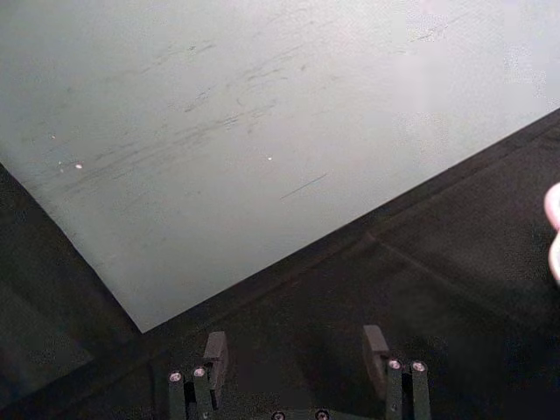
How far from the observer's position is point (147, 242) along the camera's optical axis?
0.687 metres

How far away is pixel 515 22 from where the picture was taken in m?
0.827

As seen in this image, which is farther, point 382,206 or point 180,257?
point 180,257

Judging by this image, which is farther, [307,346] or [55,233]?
[55,233]

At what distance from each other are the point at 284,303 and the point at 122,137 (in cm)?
44.1

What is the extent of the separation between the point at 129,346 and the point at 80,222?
0.329 meters

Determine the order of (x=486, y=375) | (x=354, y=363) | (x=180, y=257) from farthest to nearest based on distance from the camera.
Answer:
(x=180, y=257)
(x=354, y=363)
(x=486, y=375)

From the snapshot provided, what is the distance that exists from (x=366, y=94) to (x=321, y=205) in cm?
26.2

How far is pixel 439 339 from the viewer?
0.900 feet

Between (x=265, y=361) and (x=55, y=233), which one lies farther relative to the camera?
(x=55, y=233)

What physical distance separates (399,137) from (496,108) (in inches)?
11.99

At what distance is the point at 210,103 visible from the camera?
0.649 m

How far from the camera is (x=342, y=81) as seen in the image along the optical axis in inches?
28.50

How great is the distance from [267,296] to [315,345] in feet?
0.315

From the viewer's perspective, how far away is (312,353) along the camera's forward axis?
0.305 metres

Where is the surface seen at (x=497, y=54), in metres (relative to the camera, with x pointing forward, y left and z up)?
(0.837, -0.530, 0.368)

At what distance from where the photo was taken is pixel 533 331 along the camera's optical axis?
25.4 centimetres

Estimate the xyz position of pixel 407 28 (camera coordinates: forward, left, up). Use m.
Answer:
(0.737, -0.271, 0.380)

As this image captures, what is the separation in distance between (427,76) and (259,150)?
43.0 centimetres

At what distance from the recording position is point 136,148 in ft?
2.066

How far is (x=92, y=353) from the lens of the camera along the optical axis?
2.054 ft

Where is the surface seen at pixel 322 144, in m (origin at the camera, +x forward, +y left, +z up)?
(0.751, -0.089, 0.130)

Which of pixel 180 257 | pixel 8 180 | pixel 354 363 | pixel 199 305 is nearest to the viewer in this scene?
pixel 354 363
